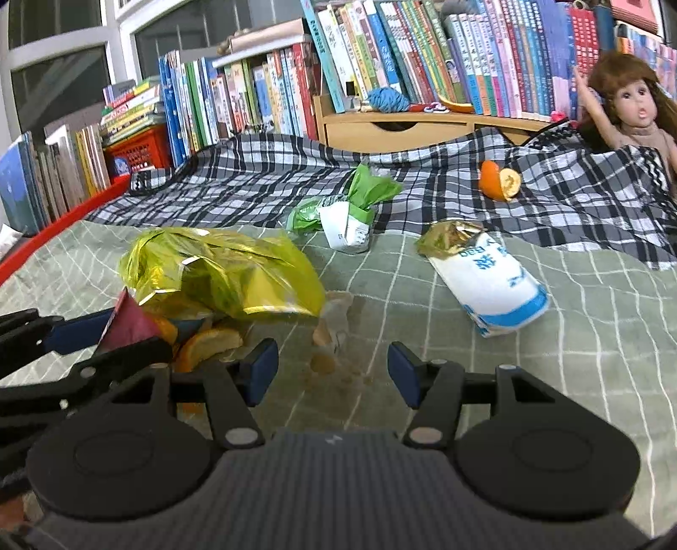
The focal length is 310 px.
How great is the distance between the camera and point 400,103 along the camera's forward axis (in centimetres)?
45.3

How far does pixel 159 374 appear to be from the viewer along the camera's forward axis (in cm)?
7.7

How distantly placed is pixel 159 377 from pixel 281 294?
0.371 feet

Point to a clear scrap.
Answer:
[336, 317]

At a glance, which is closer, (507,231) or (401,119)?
(507,231)

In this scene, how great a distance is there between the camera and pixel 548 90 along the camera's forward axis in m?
0.360

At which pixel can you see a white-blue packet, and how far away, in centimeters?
(490, 284), 20.8 centimeters

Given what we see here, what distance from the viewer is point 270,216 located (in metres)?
0.369

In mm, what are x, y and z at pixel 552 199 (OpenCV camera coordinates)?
(269, -89, 318)

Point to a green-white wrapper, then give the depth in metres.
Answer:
(346, 216), 0.253 metres

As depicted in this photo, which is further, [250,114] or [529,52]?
[250,114]

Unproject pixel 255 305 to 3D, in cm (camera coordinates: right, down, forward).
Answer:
(-4.7, 2.0, 17.9)

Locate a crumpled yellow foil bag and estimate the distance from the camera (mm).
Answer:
(220, 271), 176 mm

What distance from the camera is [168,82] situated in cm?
50.7

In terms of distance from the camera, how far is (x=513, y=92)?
1.240 feet

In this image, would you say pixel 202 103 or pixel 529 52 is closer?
pixel 529 52

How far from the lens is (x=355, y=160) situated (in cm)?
48.2

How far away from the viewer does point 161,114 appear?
1.826 ft

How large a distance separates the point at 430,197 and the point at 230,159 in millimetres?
400

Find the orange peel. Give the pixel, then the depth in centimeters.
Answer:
(207, 347), 17.5 centimeters

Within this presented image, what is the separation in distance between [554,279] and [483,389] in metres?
0.178

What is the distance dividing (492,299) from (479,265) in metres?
0.042
